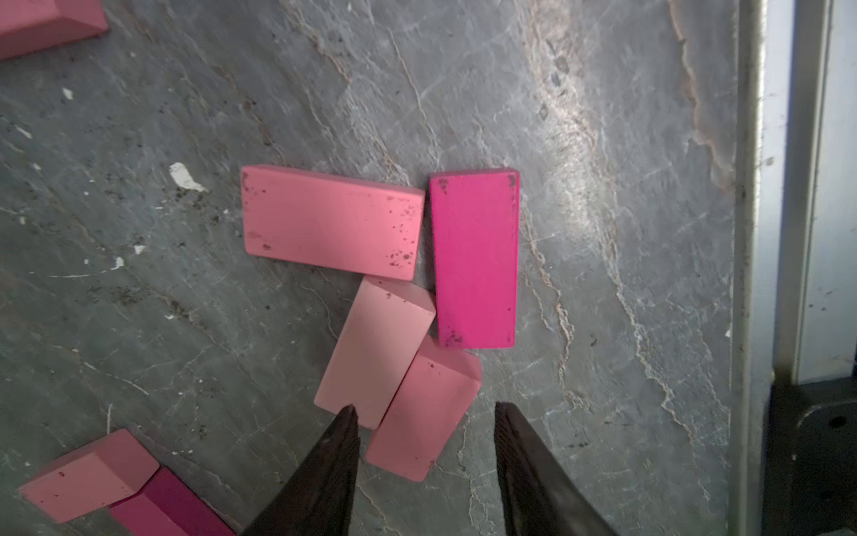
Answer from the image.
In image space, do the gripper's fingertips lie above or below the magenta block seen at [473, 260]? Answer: The gripper's fingertips appear below the magenta block seen at [473, 260] in the image.
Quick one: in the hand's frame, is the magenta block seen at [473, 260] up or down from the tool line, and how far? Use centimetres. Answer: The gripper's vertical error to the magenta block seen at [473, 260], expressed in its own frame, is 4.1 cm up.
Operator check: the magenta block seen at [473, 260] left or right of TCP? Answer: In the photo, the magenta block seen at [473, 260] is found to the right of the gripper.
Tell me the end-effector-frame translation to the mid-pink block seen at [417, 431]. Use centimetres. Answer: In the gripper frame, the offset from the fingertips to the mid-pink block seen at [417, 431] is 0.4 cm left, 3.4 cm down and 2.2 cm forward.
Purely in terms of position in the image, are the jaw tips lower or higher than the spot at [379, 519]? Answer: The jaw tips are higher in the image.
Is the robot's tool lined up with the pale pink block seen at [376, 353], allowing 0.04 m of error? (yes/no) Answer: yes
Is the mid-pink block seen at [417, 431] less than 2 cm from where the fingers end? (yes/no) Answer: no
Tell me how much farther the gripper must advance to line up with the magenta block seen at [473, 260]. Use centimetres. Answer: The fingertips would draw even with the magenta block seen at [473, 260] after a forward move of 2.8 cm.
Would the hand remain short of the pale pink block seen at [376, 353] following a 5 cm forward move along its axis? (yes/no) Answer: no
